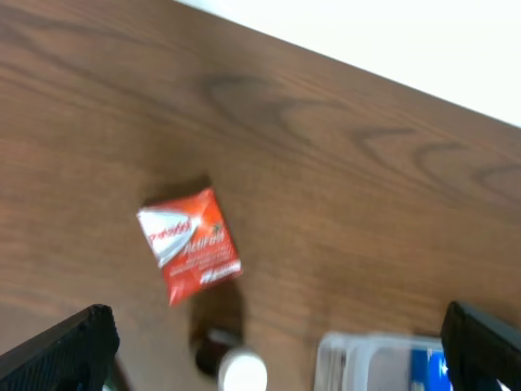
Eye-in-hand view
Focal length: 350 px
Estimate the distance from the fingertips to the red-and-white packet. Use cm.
23.4
